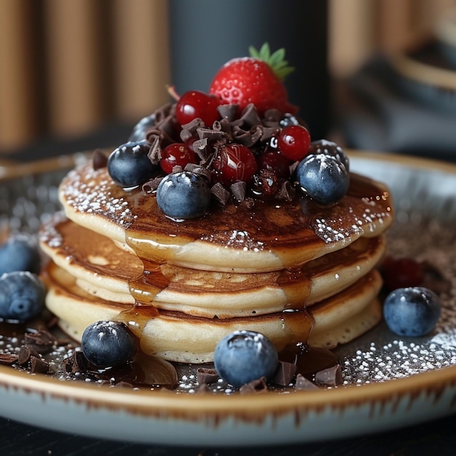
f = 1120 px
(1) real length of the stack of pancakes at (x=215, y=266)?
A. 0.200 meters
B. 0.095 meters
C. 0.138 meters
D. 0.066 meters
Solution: B
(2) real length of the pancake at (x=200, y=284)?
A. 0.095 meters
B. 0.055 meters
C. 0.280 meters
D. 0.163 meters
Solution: A
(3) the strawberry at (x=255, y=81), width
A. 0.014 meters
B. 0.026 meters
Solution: B
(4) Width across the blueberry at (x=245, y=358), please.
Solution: 0.017 meters
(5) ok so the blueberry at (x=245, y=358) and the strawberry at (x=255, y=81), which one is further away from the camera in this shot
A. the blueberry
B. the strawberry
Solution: B
